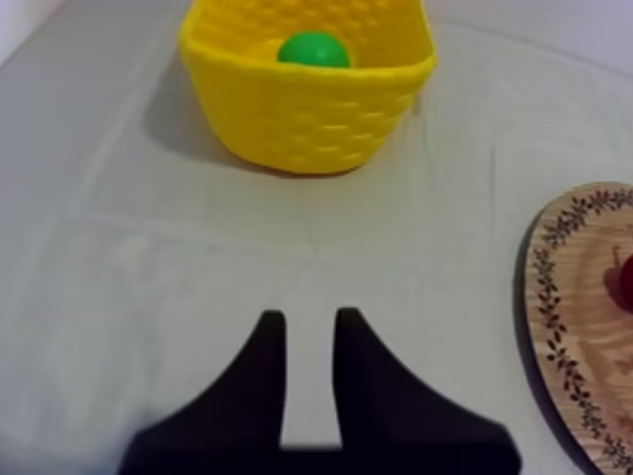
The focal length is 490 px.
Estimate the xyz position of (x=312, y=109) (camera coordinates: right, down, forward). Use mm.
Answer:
(-2, -90, 334)

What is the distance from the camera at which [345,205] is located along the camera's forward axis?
1.310 feet

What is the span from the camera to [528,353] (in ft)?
1.073

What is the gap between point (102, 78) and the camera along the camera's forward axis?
0.475 m

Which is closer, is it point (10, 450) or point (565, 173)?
point (10, 450)

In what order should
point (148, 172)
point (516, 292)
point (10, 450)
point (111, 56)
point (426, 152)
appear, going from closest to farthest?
point (10, 450) < point (516, 292) < point (148, 172) < point (426, 152) < point (111, 56)

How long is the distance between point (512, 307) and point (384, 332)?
0.106m

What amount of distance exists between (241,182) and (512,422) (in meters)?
0.280

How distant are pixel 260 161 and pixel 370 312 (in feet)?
0.504

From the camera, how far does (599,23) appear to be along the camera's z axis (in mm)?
560

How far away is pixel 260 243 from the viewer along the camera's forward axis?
0.367 meters

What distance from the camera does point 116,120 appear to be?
1.432ft

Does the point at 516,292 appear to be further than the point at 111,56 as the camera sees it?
No

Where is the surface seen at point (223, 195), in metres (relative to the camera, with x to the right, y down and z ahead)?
(-0.076, -0.035, 0.393)

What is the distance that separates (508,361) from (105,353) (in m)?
0.280

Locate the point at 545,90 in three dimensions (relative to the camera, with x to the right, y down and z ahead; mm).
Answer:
(287, -184, 543)

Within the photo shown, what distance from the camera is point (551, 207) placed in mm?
402

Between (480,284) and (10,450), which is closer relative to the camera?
(10,450)

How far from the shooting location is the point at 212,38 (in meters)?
0.406

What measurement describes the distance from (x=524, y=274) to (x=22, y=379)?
0.378 meters

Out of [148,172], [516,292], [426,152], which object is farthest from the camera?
[426,152]

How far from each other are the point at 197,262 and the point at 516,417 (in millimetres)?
252

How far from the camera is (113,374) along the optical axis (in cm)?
29.2
